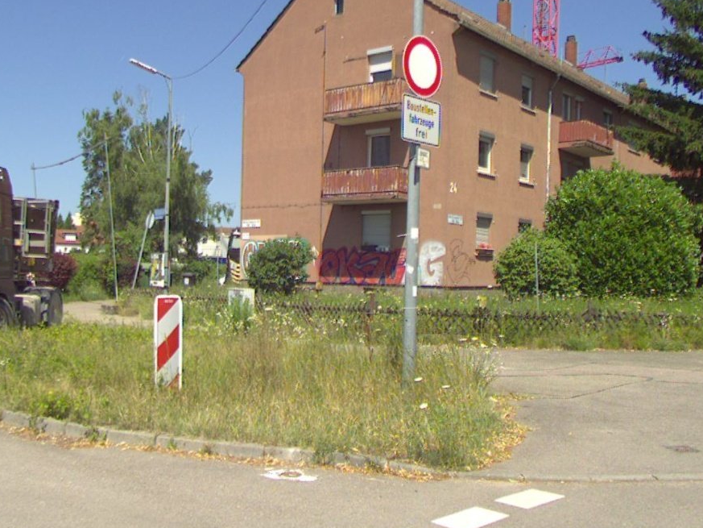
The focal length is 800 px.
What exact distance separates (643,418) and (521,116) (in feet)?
80.5

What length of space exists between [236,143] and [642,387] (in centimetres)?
2408

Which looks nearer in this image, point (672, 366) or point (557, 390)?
point (557, 390)

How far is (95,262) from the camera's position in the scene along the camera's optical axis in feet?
111

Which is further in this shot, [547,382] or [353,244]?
[353,244]

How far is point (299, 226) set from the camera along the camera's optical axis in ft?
98.4

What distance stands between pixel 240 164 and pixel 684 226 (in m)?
15.9

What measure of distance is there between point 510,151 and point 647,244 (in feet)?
20.2

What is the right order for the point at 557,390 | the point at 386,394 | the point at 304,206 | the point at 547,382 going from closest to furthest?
the point at 386,394, the point at 557,390, the point at 547,382, the point at 304,206

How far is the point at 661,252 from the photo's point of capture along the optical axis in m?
27.1

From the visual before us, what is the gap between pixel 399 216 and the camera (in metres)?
27.5

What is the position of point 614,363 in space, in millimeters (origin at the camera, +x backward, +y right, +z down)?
(-12887, 3946, 1467)

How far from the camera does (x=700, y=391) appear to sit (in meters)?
9.93

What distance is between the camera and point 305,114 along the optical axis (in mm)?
29907

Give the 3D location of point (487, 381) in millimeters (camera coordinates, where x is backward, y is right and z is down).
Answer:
(-10431, 1673, 1433)

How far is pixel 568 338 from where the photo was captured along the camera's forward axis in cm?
1582

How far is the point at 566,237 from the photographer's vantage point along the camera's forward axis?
2795 centimetres

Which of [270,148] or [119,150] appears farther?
[119,150]

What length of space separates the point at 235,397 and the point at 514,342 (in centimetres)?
998

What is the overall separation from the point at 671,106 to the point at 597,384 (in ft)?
81.9

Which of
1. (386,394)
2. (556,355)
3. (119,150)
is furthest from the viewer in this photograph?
(119,150)

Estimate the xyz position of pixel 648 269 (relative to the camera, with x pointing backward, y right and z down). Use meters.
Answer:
(-26.93, 9.24, 0.19)

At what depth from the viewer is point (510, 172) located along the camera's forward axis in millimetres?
30851
